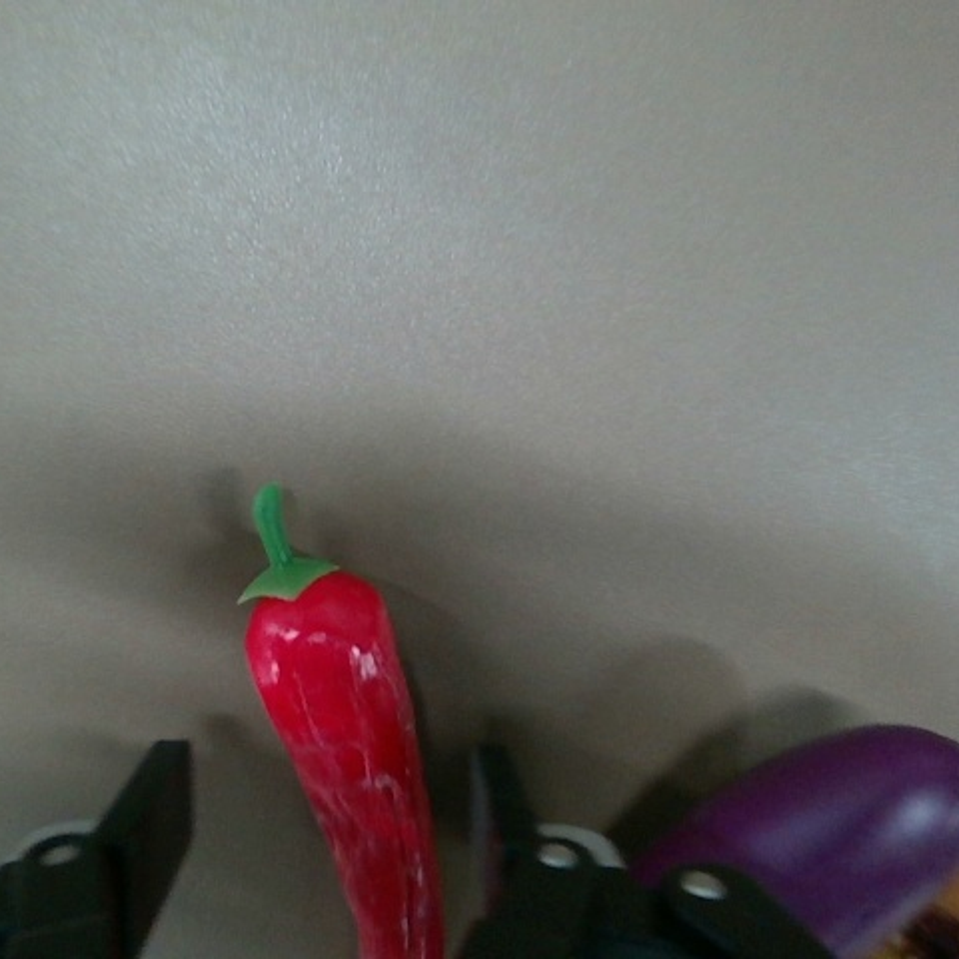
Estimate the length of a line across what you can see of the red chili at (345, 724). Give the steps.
Actual size ~ 2.7 cm
Opposite edges: (282, 741), (409, 707)
Size in the image = sqrt((409 - 282)**2 + (741 - 707)**2) = 131 px
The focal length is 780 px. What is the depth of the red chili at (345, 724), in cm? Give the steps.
Depth = focal length * actual size / size in the image = 780 * 2.7 / 131 = 16.1 cm
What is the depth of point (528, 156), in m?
0.160
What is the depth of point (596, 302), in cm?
16.6
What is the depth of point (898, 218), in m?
0.167
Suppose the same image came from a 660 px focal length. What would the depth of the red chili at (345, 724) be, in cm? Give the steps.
Depth = focal length * actual size / size in the image = 660 * 2.7 / 131 = 13.6 cm
